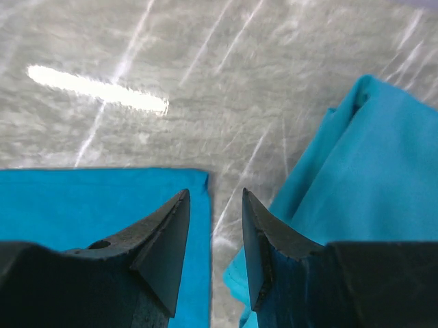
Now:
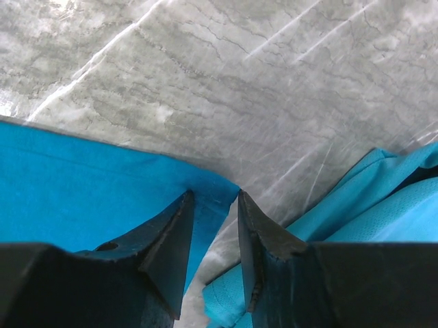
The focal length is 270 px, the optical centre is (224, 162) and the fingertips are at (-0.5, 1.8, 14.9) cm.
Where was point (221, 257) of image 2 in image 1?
[230, 241]
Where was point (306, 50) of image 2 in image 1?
[221, 61]
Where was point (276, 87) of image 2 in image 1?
[211, 94]
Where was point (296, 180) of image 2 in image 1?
[265, 158]
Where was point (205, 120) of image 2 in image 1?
[171, 133]
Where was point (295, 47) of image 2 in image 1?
[212, 63]
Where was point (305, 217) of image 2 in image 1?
[285, 187]
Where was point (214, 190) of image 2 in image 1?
[197, 182]
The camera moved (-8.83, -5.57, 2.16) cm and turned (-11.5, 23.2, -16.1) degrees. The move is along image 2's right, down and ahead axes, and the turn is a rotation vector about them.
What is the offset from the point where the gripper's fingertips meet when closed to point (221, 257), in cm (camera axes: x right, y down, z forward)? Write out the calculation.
Same point in image 1: (230, 241)
Lens distortion: small
Corrected for the turn = (230, 241) rotated by (11.5, -23.2, 16.1) degrees = (102, 172)
Shift in x = 102 - 221 = -119 px
Pixels from centre = 102 - 224 = -122 px
Depth = (focal length × move right - pixels from centre × move ahead) / shift = (270 × (-8.83) - (-122) × 2.16) / (-119) = (-2384.1 - (-263.52)) / (-119) = -2120.58 / (-119) = 17.8 cm
Right of the camera = (x - centre x) × depth / focal length = (221 - 224) × 17.8 / 270 = -0.2 cm
Down from the camera = (y - centre y) × depth / focal length = (257 - 162) × 17.8 / 270 = 6.3 cm
From the fingertips = (right, down, depth) - fingertips = (-0.2, 6.3, 17.8) - (-0.5, 1.8, 14.9) = (0.3, 4.5, 2.9) cm
Is that point where the fingertips would close? no
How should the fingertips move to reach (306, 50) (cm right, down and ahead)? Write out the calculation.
Same point in image 1: (221, 61)
Lens distortion: small
Corrected for the turn = (221, 61) rotated by (11.5, -23.2, 16.1) degrees = (143, -30)
Shift in x = 143 - 306 = -163 px
Pixels from centre = 143 - 224 = -81 px
Depth = (focal length × move right - pixels from centre × move ahead) / shift = (270 × (-8.83) - (-81) × 2.16) / (-163) = (-2384.1 - (-174.96)) / (-163) = -2209.14 / (-163) = 13.6 cm
Right of the camera = (x - centre x) × depth / focal length = (306 - 224) × 13.6 / 270 = 4.1 cm
Down from the camera = (y - centre y) × depth / focal length = (50 - 162) × 13.6 / 270 = -5.6 cm
From the fingertips = (right, down, depth) - fingertips = (4.1, -5.6, 13.6) - (-0.5, 1.8, 14.9) = (4.6, -7.4, -1.3) cm
Is that point where the fingertips would close? no
